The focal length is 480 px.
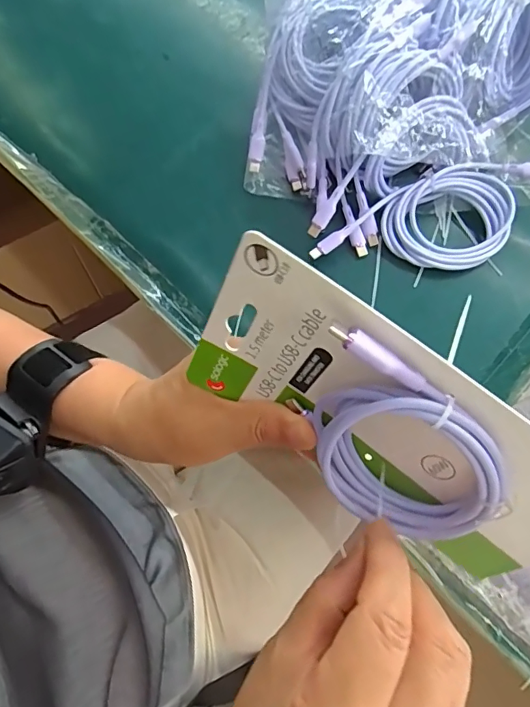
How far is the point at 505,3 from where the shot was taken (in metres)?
0.30

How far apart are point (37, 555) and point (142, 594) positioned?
89mm

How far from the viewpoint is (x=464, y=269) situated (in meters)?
0.35

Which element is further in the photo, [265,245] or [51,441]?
[51,441]

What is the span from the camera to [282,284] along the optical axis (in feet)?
0.58

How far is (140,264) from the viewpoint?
369 mm

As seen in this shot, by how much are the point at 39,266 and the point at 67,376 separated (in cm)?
65.6

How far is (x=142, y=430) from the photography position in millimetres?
258

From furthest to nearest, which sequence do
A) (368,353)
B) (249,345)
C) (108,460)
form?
(108,460)
(249,345)
(368,353)

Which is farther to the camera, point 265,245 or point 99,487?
point 99,487

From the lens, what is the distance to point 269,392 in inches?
9.05

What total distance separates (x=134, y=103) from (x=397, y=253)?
0.26 metres

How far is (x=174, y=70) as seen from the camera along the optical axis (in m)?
0.41

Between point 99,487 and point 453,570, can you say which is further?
point 99,487

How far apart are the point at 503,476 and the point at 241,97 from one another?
0.36 meters

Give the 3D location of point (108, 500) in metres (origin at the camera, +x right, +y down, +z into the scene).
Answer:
(-0.117, 0.111, 0.371)

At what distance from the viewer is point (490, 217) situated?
0.35 meters

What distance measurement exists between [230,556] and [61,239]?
61.4 cm

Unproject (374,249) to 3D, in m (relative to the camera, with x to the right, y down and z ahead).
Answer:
(0.085, -0.081, 0.361)

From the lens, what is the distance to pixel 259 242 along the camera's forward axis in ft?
0.56

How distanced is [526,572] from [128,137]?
1.487 ft

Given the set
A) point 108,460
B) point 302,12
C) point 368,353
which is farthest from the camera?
point 108,460

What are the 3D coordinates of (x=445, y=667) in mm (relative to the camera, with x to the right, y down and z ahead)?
(60, 104, 155)
